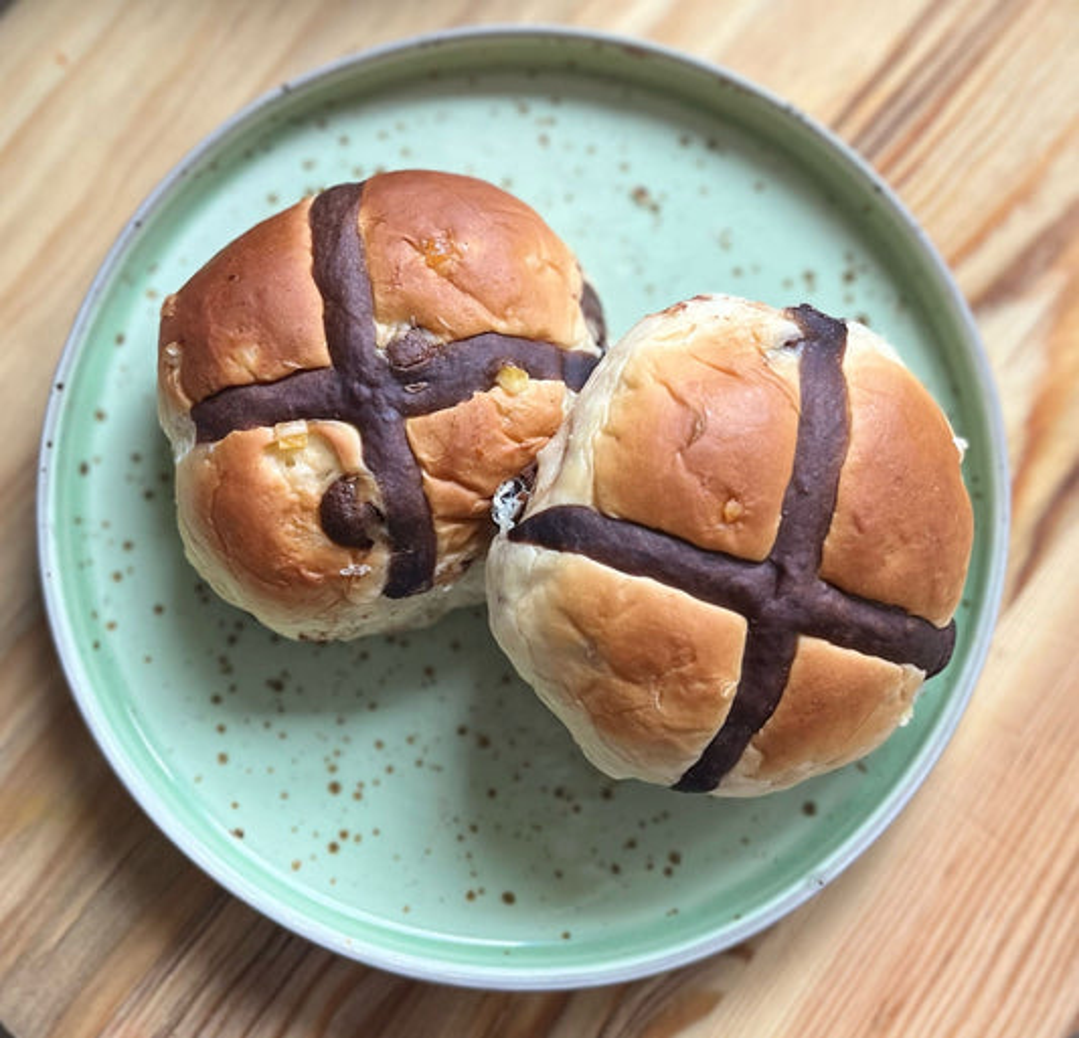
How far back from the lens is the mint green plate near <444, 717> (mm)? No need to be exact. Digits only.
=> 298
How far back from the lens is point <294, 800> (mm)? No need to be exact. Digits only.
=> 294
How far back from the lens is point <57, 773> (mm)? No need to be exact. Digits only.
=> 296
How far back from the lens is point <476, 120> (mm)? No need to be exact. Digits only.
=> 308
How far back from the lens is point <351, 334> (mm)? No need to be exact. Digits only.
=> 258
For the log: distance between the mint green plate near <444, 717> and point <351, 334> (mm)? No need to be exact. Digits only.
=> 78
